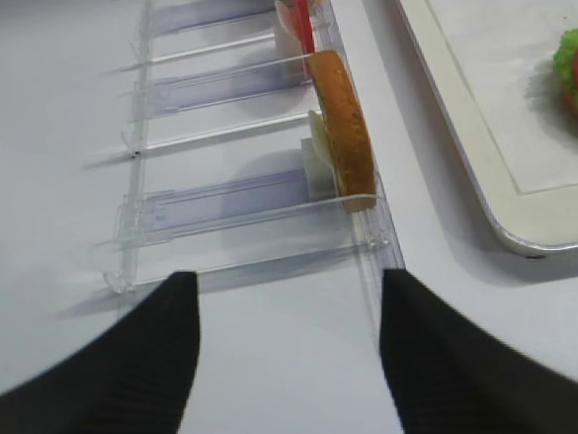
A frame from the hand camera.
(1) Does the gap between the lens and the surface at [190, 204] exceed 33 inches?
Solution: No.
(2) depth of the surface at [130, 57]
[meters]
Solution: 0.453
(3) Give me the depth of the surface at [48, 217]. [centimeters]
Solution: 36.6
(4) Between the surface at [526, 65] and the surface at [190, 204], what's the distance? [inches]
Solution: 10.8
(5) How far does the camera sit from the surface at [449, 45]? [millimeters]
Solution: 394
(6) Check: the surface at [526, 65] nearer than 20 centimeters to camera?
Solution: No.
